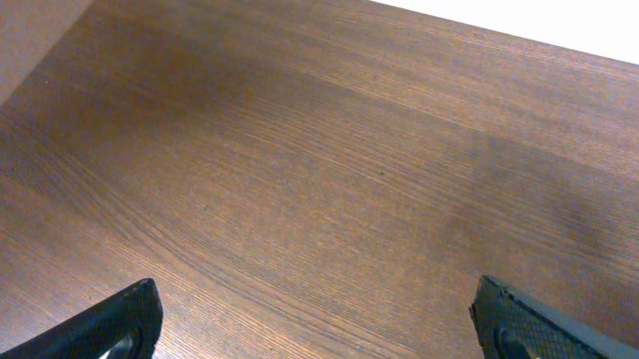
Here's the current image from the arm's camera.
I need to know which is nearer the camera, the spot at (310,332) or the spot at (361,132). -> the spot at (310,332)
Which of these is closer to the viewer: the spot at (38,206) or the spot at (231,325)? -> the spot at (231,325)
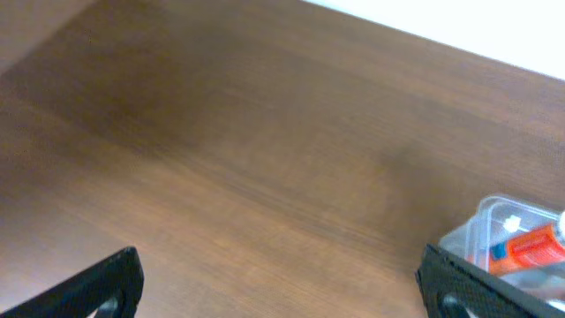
I need to know which is nearer the camera, the spot at (297,30) or the spot at (287,114). -> the spot at (287,114)
Which of these is closer to the viewer: the spot at (455,41) or the spot at (278,299)? -> the spot at (278,299)
